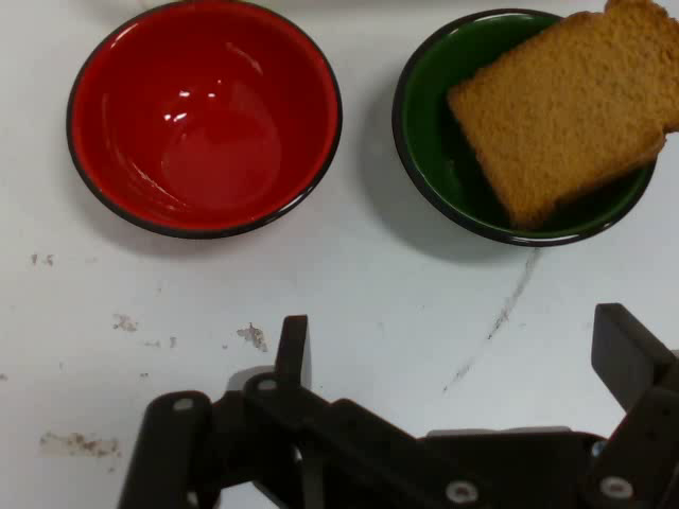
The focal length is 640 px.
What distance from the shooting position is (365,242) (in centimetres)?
38.9

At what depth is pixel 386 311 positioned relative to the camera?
1.232 feet

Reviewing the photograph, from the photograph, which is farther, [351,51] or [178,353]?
[351,51]

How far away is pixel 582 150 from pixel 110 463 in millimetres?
304

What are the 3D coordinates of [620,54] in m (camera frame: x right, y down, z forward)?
(0.148, -0.106, 0.344)

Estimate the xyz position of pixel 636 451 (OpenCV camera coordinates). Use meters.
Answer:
(0.046, 0.031, 0.102)

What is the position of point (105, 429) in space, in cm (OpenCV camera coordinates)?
(-12.7, 9.6, 35.0)

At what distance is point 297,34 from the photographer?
375mm

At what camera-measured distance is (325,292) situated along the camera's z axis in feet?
1.241

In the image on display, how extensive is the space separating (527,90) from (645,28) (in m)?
0.065

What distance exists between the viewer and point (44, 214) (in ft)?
1.275

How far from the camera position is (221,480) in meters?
0.129

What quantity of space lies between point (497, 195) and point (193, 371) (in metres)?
0.199

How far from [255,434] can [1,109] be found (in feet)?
1.198

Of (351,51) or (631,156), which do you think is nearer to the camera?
(631,156)

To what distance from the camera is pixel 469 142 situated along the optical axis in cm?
38.1

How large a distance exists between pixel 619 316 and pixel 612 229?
252 millimetres

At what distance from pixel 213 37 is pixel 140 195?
106 millimetres

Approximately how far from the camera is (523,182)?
0.360 m

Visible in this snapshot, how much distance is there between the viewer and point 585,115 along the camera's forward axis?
13.76 inches
